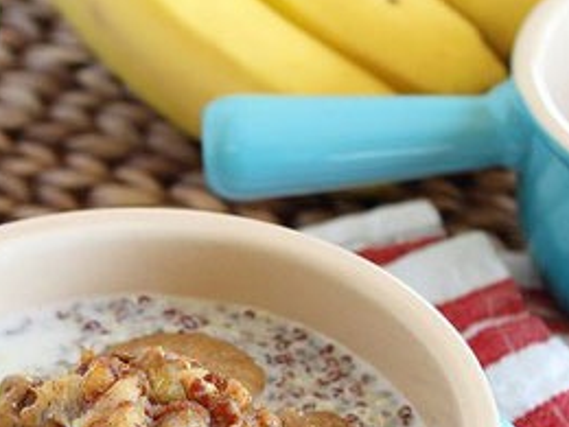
Q: Estimate depth: the teal bowl handle in background near (353, 139).
[A] 0.632 metres [B] 0.434 metres
A: [A]
Q: 1 metre: is the spot at pixel (27, 38) farther than that from the camera?
[A] No [B] Yes
A: [A]
Q: For this image, determine the depth of the spot at pixel (296, 211).
[A] 1.172 metres [B] 0.219 metres [C] 0.670 metres [D] 0.383 metres
A: [C]
Q: Tell me whether the spot at pixel (33, 163) is closer to the camera than the spot at pixel (171, 259).
[A] No [B] Yes
A: [A]
Q: How far apart are the teal bowl handle in background near (353, 139) and the spot at pixel (296, 211) in real space, point to point?
[A] 0.078 metres [B] 0.041 metres
A: [B]
